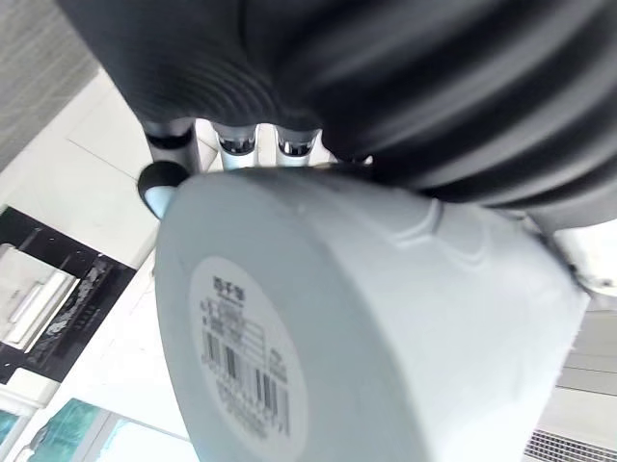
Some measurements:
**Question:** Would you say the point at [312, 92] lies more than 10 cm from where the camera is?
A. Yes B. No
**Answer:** B

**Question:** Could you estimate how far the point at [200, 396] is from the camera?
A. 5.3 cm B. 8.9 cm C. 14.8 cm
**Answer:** B

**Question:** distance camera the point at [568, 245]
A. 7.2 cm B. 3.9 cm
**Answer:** A

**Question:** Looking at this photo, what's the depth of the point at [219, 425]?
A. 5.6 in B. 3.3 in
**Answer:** B

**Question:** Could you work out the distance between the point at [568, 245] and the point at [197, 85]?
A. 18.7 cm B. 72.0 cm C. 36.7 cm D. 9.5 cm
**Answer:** D

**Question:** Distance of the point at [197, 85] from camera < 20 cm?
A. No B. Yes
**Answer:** B

